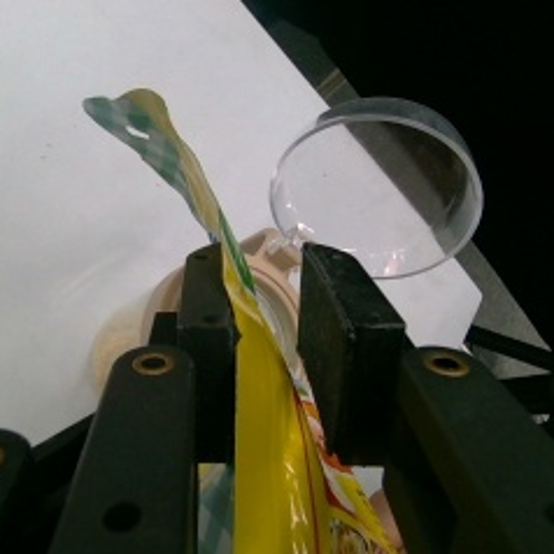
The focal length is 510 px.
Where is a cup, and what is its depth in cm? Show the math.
Pixel: (382, 185)
Opposite edges: (288, 145), (477, 225)
Apparent span = sqrt((477 - 288)**2 + (225 - 145)**2) = 205 px
Real span ~ 7.7 cm
Distance = focal length * real span / apparent span = 510 * 7.7 / 205 = 19.2 cm
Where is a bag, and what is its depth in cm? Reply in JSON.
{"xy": [271, 464], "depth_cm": 7.6}
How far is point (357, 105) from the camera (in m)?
0.182
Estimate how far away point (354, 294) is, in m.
0.086
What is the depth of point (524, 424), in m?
0.061
